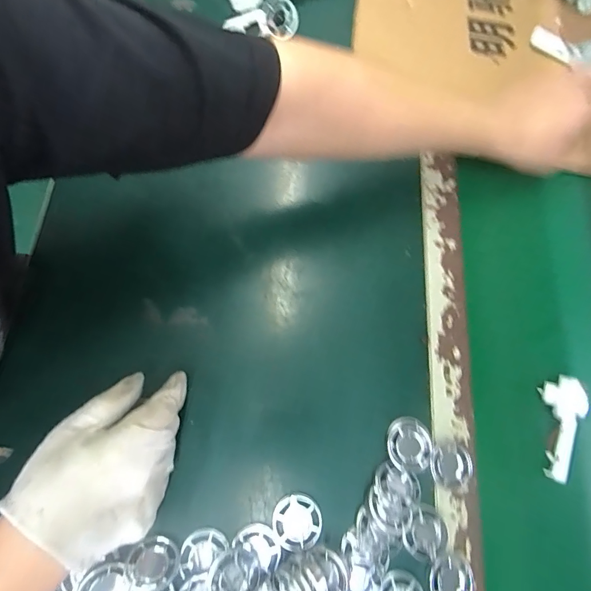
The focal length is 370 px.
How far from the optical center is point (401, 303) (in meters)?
0.377

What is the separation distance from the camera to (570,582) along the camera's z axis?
1.017 ft

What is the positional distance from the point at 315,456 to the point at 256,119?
283 mm

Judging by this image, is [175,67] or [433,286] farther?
[433,286]

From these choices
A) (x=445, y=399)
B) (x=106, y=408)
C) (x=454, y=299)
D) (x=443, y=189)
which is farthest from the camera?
(x=443, y=189)

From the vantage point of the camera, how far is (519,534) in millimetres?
341

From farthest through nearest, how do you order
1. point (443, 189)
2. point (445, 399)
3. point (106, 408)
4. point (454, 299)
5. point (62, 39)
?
point (443, 189) > point (454, 299) > point (445, 399) > point (106, 408) > point (62, 39)

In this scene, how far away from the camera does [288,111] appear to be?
0.276m

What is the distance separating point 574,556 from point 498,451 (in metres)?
0.100

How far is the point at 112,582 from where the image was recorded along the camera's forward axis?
0.279 m

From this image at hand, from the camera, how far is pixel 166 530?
29.9 cm

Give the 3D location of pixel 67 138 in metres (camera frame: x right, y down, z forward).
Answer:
(-0.134, -0.092, 0.226)

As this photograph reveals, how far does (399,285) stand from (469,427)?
0.493 feet

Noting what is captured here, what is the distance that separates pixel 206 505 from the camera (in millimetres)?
313

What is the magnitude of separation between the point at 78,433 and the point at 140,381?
0.056 m

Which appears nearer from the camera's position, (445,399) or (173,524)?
(173,524)

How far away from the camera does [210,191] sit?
1.338 ft

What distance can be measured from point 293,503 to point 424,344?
18.8 cm

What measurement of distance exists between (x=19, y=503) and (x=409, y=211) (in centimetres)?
41.5

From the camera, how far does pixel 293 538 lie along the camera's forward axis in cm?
29.9

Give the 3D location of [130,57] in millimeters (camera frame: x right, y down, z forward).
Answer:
(-91, -131, 212)

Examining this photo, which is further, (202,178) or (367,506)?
(202,178)

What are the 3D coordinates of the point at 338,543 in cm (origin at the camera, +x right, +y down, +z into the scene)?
(3.6, 20.3, 30.1)
